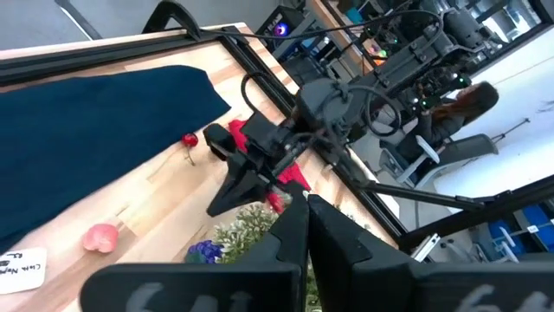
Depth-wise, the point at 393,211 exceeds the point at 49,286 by 26.0 inches.
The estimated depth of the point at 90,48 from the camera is 16.3 inches.
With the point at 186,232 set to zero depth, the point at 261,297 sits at -13.1 inches.
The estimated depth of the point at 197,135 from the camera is 18.7 inches.
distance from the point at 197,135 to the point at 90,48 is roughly 7.9 inches
